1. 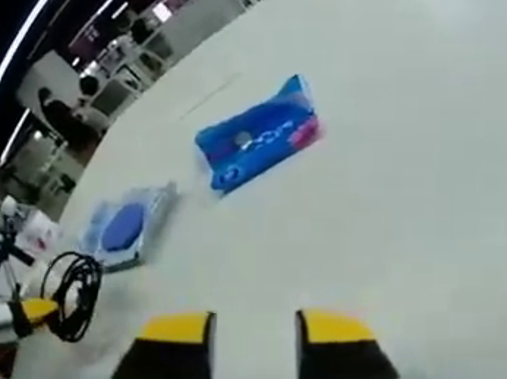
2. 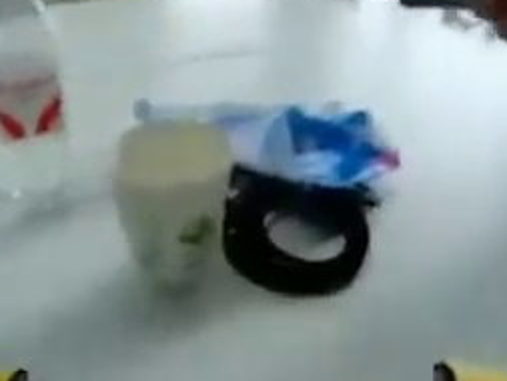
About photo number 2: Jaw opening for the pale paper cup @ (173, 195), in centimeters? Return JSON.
{"answer_cm": 5.3}
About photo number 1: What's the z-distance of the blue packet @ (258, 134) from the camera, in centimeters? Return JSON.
{"answer_cm": 32.0}
